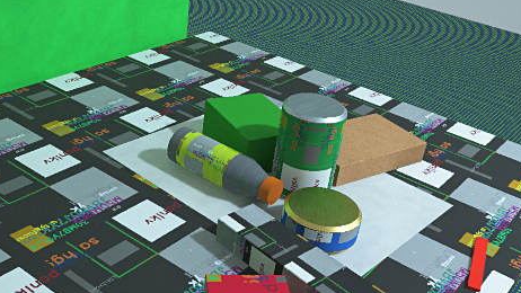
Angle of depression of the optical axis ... 28 deg
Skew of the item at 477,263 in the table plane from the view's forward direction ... 17 deg
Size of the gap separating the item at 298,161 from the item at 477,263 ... 0.173 m
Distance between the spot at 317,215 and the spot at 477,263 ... 0.180 m
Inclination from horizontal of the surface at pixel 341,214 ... 0 deg
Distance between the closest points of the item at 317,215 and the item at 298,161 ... 0.013 m
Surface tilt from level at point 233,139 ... 90 deg
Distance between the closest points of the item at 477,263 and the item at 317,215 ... 0.120 m
